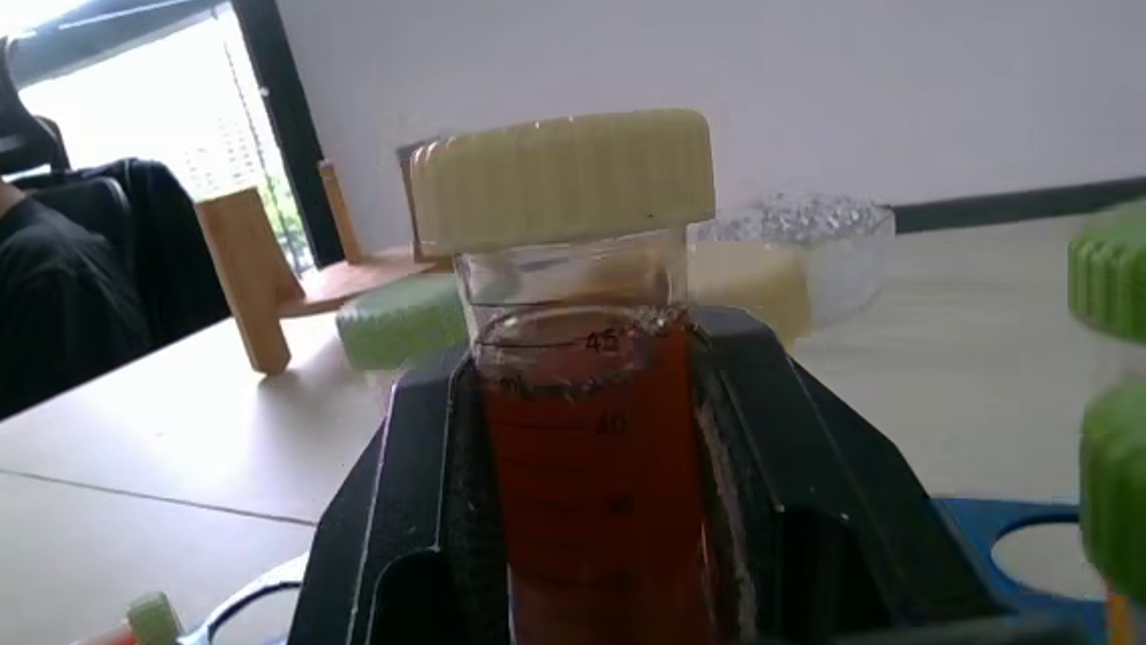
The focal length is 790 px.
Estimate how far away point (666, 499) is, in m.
0.086
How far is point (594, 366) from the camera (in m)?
0.081
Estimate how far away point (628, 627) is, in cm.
8.8
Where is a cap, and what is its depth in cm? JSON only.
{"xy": [606, 175], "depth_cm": 7.7}
